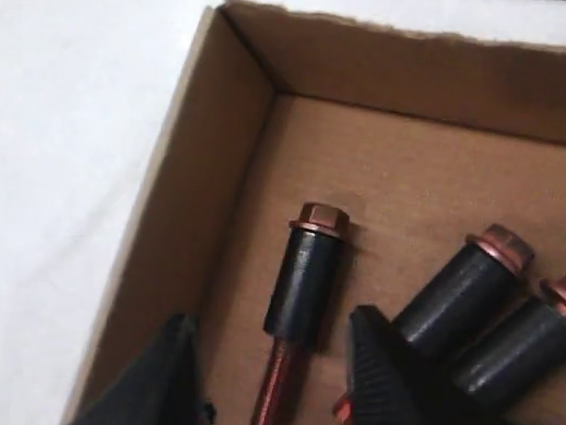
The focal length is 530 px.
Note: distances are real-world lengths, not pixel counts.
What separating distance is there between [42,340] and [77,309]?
0.018 m

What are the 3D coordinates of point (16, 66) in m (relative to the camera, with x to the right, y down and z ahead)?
(-0.120, -0.066, 0.240)

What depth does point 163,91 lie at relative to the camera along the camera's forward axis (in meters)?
0.217

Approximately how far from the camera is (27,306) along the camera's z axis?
215 millimetres

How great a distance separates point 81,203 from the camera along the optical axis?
0.218m

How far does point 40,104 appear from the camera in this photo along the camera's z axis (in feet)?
0.764

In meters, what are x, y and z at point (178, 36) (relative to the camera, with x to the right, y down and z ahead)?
(-0.043, -0.073, 0.221)

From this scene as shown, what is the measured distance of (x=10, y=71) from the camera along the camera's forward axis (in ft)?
0.790

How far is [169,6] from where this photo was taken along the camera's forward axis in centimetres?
22.5

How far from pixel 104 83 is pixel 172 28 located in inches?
1.46

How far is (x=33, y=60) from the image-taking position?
0.239 meters

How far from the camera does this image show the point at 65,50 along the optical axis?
0.236 meters

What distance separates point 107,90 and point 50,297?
8.8 centimetres

